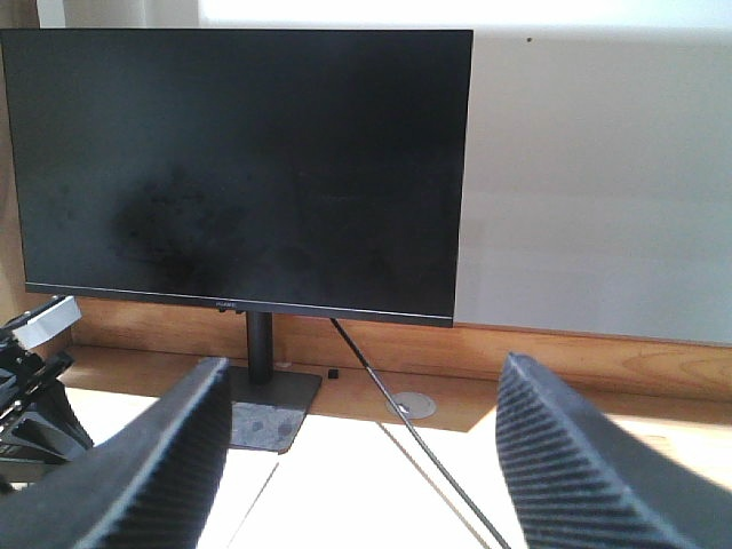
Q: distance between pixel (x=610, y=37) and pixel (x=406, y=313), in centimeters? approx. 92.2 cm
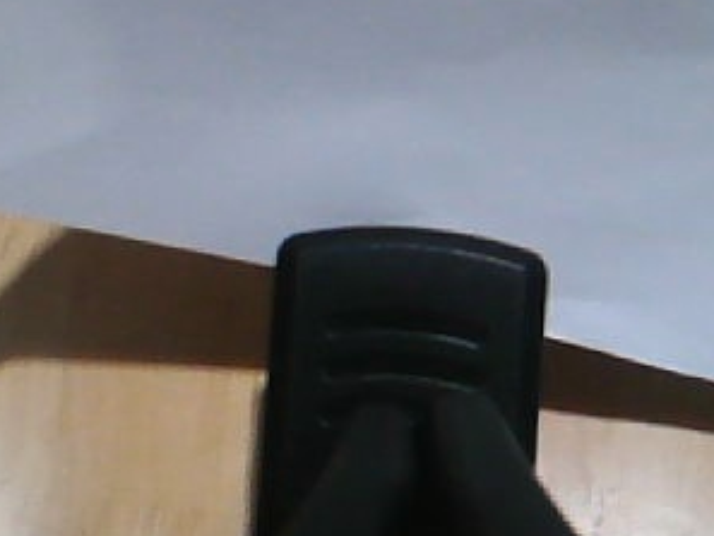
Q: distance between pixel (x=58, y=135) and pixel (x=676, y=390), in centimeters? approx. 12.7 cm
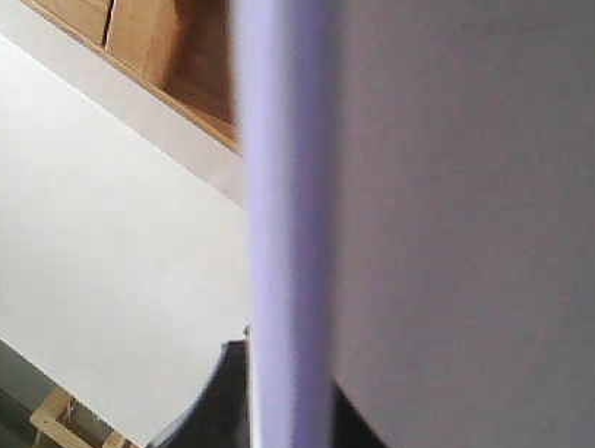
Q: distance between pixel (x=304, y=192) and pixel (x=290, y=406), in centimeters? approx. 3.4 cm
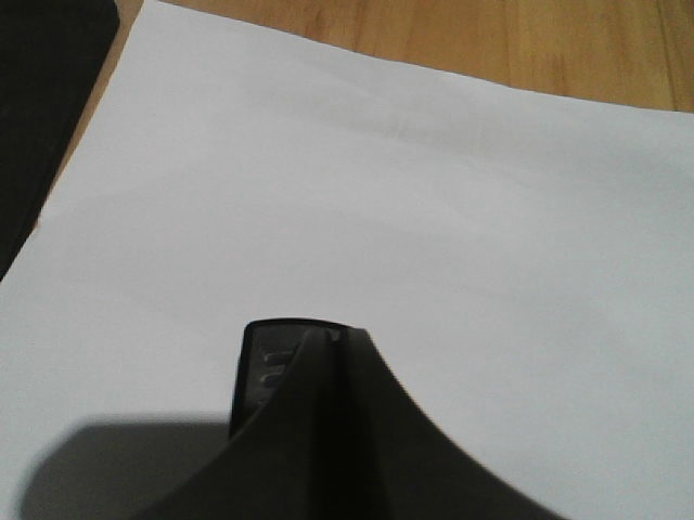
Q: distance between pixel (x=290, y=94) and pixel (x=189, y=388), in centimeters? approx. 13.1 cm
